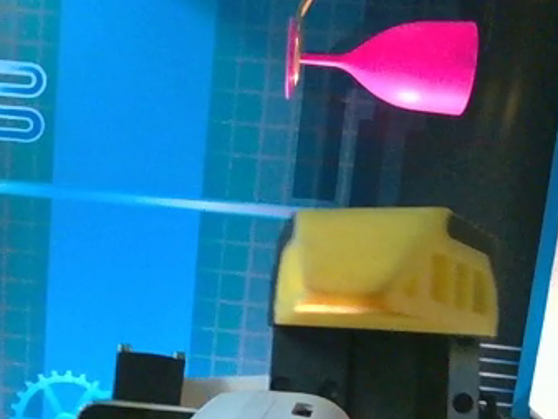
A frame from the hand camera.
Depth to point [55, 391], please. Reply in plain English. The estimated depth of point [55, 391] from the camera is 81.8 cm.
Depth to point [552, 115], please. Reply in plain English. The estimated depth of point [552, 115] from the camera is 80.3 cm.
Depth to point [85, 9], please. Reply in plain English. The estimated depth of point [85, 9] from the camera is 80.5 cm.
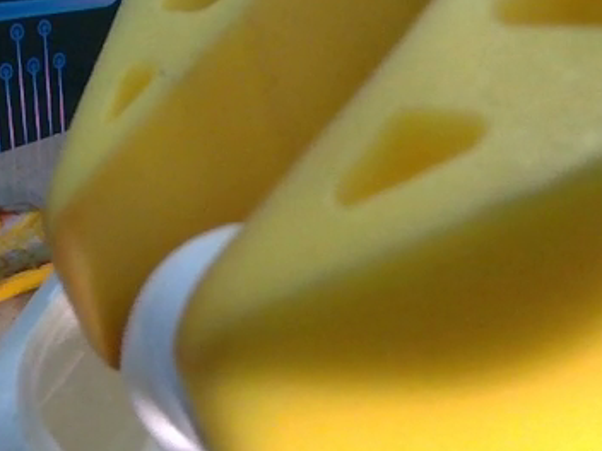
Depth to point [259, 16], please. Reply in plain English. The estimated depth of point [259, 16] from the camera is 5.0 cm.
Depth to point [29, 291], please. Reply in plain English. The estimated depth of point [29, 291] from the camera is 50.3 cm.
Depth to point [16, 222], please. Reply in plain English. The estimated depth of point [16, 222] from the camera is 54.3 cm.
